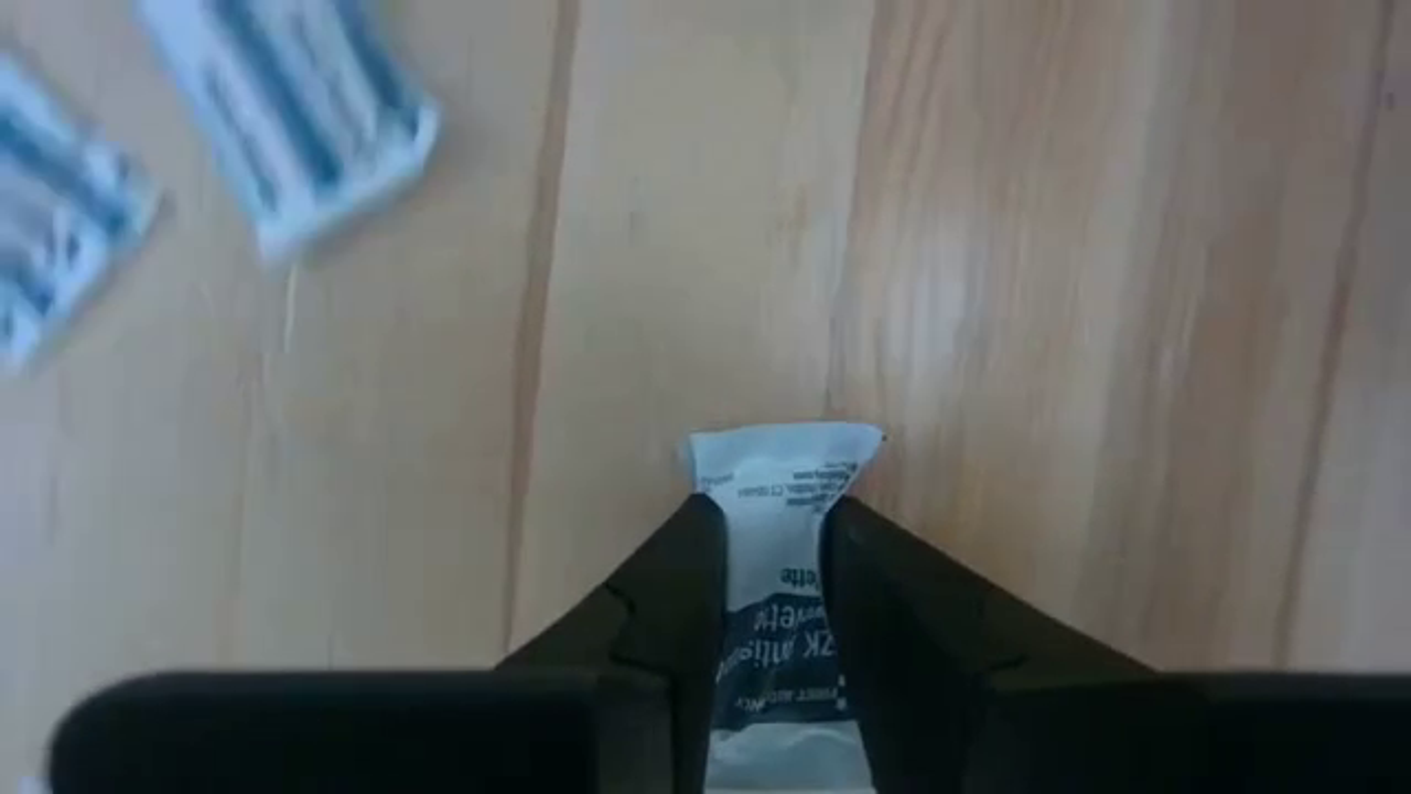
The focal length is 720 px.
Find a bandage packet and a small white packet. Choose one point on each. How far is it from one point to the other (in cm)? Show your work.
Bandage packet: at (320, 122), depth ~ 10.3 cm
Small white packet: at (777, 470), depth ~ 10.4 cm
Offset across the image ~ 8.3 cm
Depth offset = 10.4 - 10.3 = 0.1 cm
Total distance = sqrt(offset across the image**2 + depth offset**2) = sqrt(8.3**2 + 0.1**2) = 8.3 cm
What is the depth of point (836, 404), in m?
0.106
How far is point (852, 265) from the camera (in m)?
0.106
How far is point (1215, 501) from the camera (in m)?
0.108
